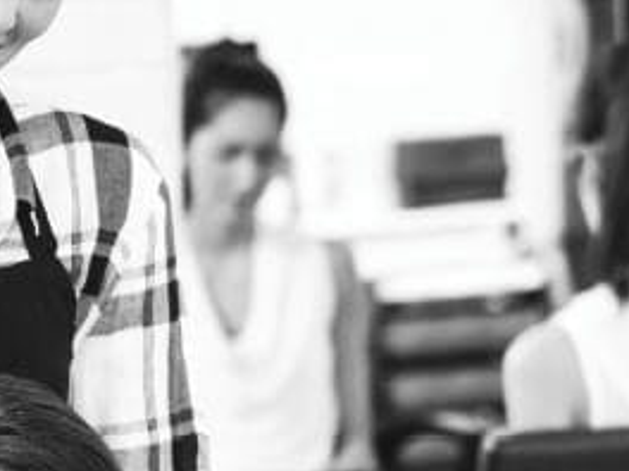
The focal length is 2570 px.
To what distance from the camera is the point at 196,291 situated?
3.23 meters

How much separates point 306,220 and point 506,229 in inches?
10.5

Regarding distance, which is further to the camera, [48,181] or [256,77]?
[256,77]

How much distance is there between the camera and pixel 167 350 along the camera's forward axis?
176 cm

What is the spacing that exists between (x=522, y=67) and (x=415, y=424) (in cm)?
48

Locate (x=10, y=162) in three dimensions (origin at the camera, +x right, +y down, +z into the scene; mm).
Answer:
(-199, -48, 1682)

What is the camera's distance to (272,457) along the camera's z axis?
3273mm

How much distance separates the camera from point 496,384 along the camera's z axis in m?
3.35

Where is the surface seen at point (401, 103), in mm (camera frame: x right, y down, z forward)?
(110, -168, 3282)

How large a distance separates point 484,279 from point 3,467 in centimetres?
179

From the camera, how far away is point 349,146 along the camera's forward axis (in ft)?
10.7

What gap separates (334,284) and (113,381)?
5.10 feet

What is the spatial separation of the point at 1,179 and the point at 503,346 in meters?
1.75

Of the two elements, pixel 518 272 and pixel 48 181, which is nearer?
pixel 48 181

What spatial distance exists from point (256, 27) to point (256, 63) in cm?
4

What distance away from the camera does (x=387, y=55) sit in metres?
3.28

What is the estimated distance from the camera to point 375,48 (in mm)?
3274

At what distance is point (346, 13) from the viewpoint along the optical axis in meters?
3.26

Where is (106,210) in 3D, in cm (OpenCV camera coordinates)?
(-14, -2, 172)

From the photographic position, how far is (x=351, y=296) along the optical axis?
3290 millimetres
